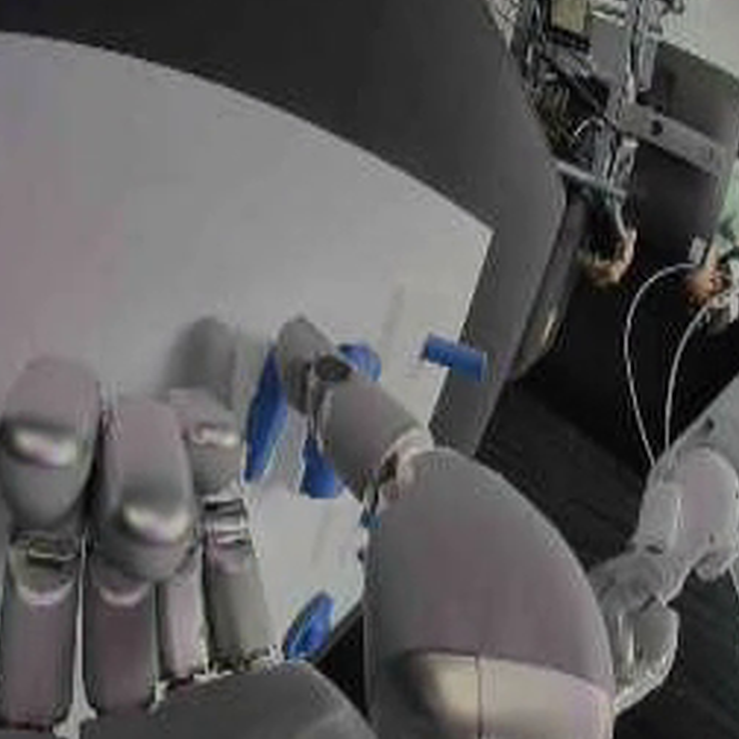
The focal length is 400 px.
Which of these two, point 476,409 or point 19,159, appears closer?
point 19,159

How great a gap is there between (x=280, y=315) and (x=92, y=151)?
86mm

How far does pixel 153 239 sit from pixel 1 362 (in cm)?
4.9

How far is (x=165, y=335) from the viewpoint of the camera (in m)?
0.109

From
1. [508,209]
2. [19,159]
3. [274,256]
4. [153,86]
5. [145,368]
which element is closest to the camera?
[19,159]

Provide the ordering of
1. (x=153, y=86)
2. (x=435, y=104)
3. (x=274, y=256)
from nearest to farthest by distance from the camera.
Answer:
(x=153, y=86) < (x=274, y=256) < (x=435, y=104)

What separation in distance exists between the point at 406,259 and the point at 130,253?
15.6 cm

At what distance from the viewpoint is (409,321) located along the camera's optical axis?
0.820ft

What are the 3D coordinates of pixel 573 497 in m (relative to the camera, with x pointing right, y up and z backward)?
(1.279, -0.578, -2.259)

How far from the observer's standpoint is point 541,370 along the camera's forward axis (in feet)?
9.673

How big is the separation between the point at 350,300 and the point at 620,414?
332.4cm

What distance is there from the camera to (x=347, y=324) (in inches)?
7.59

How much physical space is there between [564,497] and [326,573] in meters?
2.306

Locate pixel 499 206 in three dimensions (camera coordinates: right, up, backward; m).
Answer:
(0.120, 0.118, -0.346)

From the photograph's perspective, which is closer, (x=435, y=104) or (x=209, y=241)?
(x=209, y=241)

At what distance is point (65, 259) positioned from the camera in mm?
76

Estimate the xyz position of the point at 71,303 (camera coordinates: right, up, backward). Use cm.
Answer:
(-7.4, 1.6, -8.0)

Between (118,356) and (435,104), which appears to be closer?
(118,356)

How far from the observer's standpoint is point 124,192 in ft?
0.276

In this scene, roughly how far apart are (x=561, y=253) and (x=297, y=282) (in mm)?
1594

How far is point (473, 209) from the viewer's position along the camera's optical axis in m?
0.295

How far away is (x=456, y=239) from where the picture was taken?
27.4 centimetres

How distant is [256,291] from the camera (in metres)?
0.136
